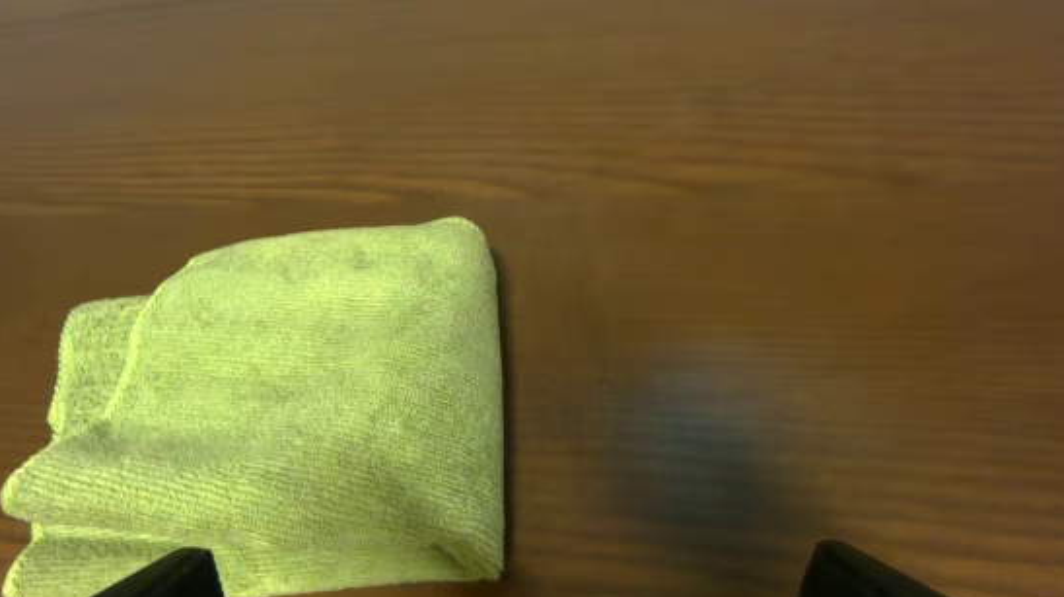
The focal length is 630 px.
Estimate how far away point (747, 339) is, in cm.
23.6
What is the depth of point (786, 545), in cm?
19.1
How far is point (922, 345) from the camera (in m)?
0.227
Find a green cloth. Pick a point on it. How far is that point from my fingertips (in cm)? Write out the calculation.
Where the fingertips would meet: pixel (493, 574), depth ≈ 9.5 cm
Green cloth: pixel (292, 421), depth ≈ 18.8 cm
Ahead = object depth − fingertip depth = 18.8 − 9.5 = 9.3 cm
Right of the fingertips ≈ -6.1 cm
Down from the fingertips ≈ -1.3 cm
Straight-line distance = √(ahead² + right² + down²) = √(9.3² + (-6.1)² + (-1.3)²) = 11.2 cm
